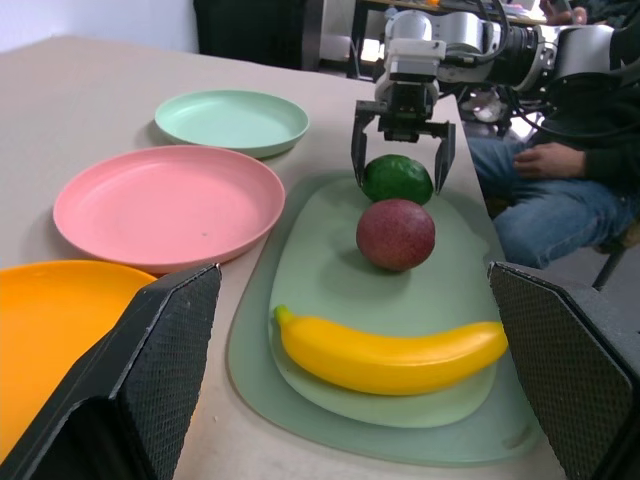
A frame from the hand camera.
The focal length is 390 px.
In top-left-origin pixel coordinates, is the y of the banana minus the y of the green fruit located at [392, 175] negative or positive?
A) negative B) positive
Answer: B
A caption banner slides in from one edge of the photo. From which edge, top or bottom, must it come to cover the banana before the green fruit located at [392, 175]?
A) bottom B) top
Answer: A
